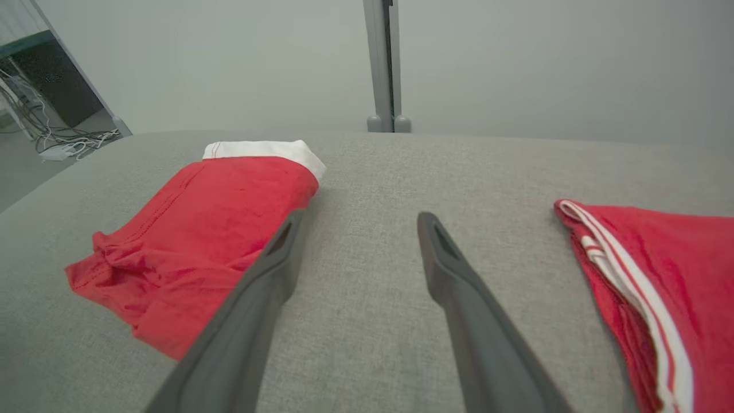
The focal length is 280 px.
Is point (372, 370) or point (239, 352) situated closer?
point (239, 352)

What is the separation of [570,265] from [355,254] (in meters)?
0.155

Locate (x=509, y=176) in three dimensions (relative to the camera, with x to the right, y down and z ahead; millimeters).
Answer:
(144, -25, 279)

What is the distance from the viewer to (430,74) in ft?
1.920

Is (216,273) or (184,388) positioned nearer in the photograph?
(184,388)

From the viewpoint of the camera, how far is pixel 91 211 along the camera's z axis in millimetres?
330

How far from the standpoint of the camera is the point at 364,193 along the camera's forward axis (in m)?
0.279

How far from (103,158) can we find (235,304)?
57.3 cm

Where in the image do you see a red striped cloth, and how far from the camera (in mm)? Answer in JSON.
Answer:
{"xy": [659, 275], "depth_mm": 163}

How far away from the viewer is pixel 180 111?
34.47 inches

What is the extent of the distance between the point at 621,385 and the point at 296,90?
2.442 ft

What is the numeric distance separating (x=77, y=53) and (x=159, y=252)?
1.128 metres

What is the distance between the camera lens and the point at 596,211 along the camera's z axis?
0.209m

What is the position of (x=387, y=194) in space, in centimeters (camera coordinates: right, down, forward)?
(2.2, -0.8, 27.6)

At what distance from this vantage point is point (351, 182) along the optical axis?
0.977 ft

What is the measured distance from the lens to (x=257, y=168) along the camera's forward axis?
23.1 centimetres

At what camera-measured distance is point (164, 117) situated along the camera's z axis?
918mm

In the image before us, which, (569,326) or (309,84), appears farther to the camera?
(309,84)
